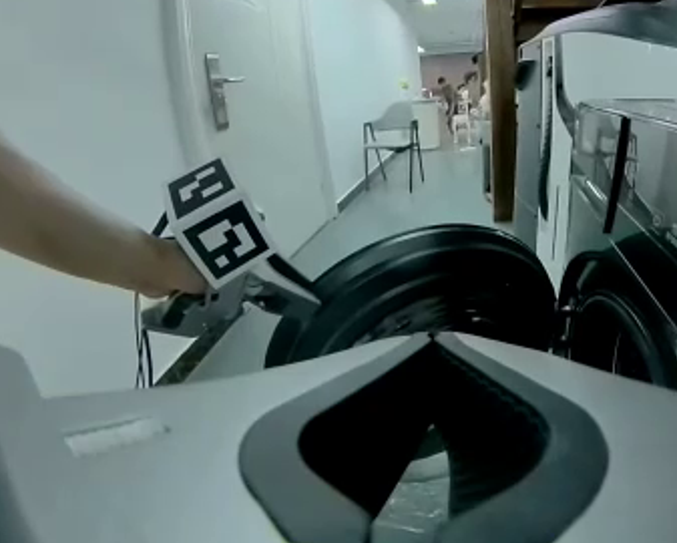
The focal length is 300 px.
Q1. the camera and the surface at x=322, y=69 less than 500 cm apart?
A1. yes

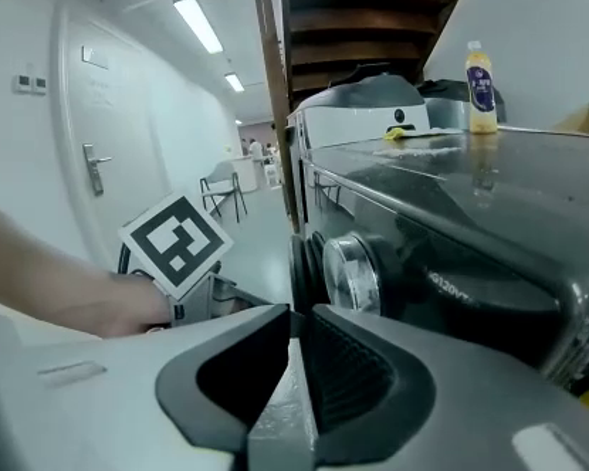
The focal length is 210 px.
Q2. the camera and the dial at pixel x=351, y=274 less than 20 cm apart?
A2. yes

